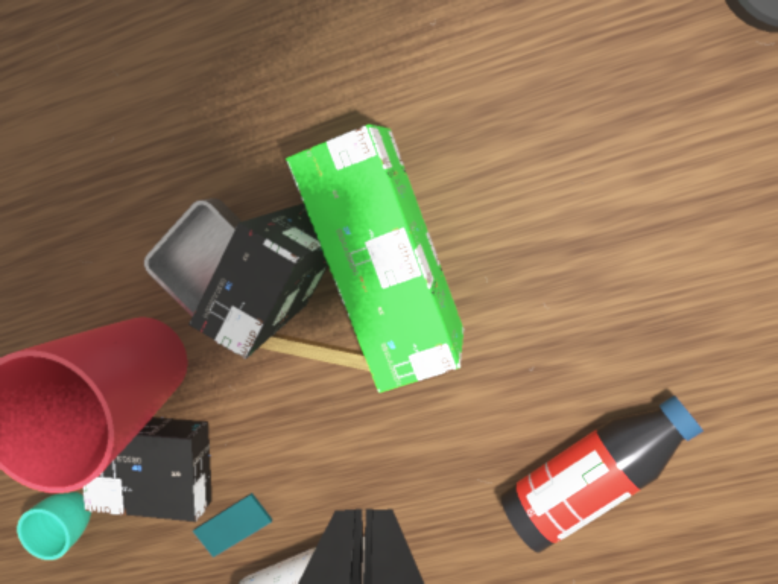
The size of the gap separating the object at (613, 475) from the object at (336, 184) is 0.115 m.
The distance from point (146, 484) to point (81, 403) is 0.084 m.
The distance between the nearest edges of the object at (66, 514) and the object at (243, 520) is 0.093 m.
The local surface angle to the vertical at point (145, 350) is 6 deg.
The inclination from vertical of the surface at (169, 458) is 90 deg.
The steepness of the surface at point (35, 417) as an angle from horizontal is 84 deg.
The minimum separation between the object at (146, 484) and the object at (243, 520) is 0.013 m.
